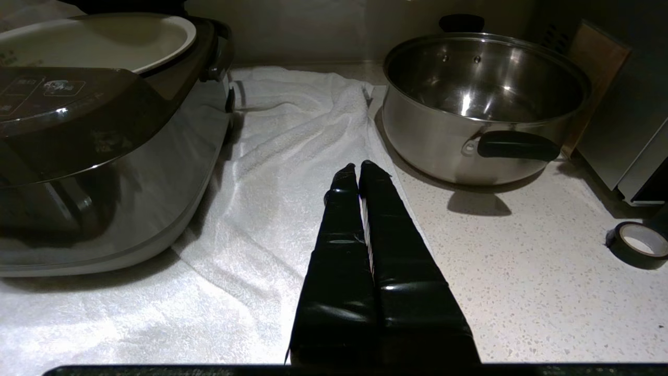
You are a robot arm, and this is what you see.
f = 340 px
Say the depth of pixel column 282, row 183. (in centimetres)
42.7 cm.
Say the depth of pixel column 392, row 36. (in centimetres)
59.0 cm.
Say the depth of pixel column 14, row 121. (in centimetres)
20.5 cm.
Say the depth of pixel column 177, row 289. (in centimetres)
32.8 cm.
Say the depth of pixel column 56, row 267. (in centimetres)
28.5 cm.
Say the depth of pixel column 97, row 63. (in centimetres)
44.1 cm.
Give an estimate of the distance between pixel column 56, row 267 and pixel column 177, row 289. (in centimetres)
9.9 cm.
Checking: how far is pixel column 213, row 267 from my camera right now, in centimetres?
34.3 cm.
